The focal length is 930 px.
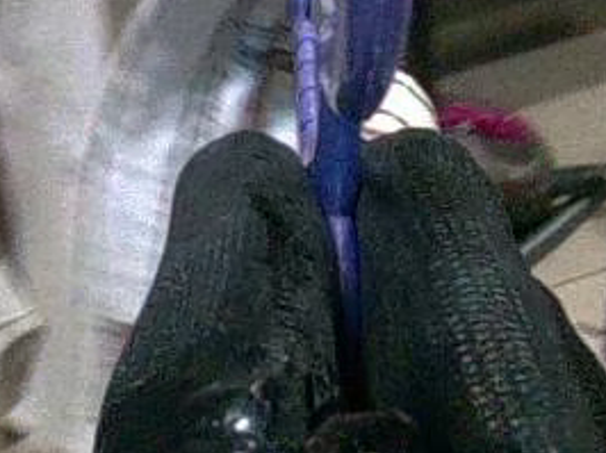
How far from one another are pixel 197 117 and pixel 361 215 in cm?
11.2

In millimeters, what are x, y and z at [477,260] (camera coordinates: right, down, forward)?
(13, 2, 71)

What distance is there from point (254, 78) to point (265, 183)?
0.337 feet

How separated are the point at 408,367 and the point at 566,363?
0.035 feet

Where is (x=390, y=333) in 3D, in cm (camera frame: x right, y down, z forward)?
(0.6, 0.8, 7.1)

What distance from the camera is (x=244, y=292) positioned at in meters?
0.07

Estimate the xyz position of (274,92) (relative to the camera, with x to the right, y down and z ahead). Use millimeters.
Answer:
(-6, -27, 179)

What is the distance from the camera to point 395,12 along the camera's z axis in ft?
0.21

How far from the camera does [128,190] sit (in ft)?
0.66

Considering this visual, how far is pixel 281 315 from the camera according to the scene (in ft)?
0.22

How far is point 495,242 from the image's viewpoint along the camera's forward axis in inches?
2.93

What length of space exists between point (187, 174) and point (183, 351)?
0.088 ft

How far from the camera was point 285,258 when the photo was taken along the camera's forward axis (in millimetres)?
73

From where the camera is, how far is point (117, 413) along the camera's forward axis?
0.213 feet

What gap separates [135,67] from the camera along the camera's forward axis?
18.7 centimetres

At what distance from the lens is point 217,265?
0.232ft
